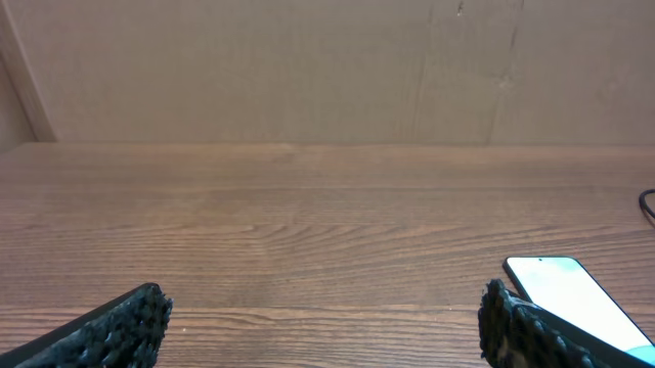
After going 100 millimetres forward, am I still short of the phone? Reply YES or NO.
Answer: YES
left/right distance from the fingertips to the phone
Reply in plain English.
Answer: The lateral move that lines the hand up with the phone is 221 millimetres right.
